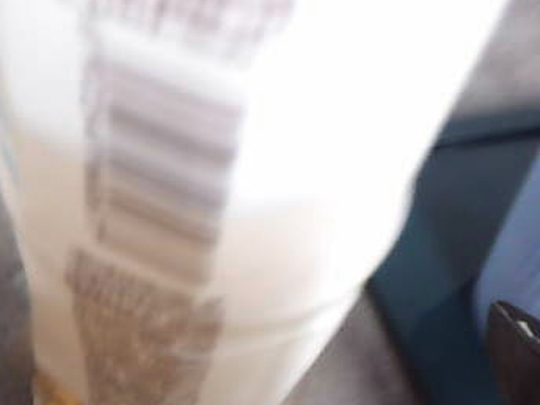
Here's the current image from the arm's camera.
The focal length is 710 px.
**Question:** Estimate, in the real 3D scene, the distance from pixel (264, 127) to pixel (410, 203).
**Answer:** Close to 18.0 centimetres.

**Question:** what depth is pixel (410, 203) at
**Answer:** Depth: 24.1 centimetres.

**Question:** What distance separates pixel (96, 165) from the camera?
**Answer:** Roughly 7.6 centimetres from the viewpoint.

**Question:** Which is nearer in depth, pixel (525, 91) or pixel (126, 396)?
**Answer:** Pixel (126, 396) is closest.

